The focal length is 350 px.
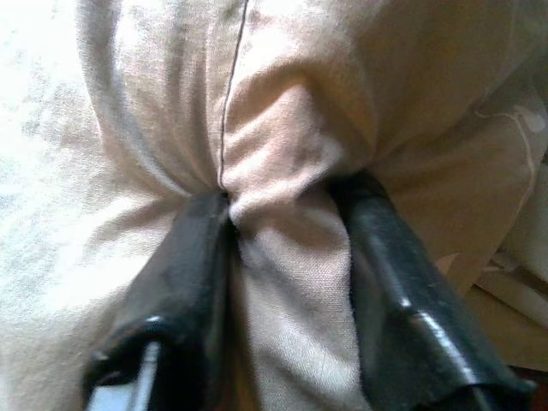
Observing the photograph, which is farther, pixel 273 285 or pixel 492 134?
pixel 492 134

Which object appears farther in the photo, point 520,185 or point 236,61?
point 520,185

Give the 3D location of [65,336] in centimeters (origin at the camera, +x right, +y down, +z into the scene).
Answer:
(-4.5, 2.9, 7.5)

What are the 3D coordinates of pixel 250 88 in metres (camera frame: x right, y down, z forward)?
(-0.004, -0.023, 0.070)

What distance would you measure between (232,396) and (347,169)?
0.054 m

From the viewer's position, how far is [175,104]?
0.271 feet

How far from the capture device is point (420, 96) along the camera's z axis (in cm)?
8.1

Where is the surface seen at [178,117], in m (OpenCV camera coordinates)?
(-0.023, -0.020, 0.083)

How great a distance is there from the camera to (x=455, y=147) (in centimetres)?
9.3

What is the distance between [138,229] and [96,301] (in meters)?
0.020

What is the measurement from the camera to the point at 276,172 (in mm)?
72

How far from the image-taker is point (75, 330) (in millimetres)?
75

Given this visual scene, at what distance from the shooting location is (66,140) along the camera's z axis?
0.326ft

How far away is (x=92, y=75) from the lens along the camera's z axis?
0.089 m

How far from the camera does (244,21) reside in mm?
70

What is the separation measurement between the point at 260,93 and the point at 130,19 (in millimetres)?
42

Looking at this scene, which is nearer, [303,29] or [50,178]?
[303,29]

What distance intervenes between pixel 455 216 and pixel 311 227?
0.055 meters

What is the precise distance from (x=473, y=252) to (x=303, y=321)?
0.068 metres

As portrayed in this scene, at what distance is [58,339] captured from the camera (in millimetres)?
74

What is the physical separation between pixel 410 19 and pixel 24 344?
0.340ft
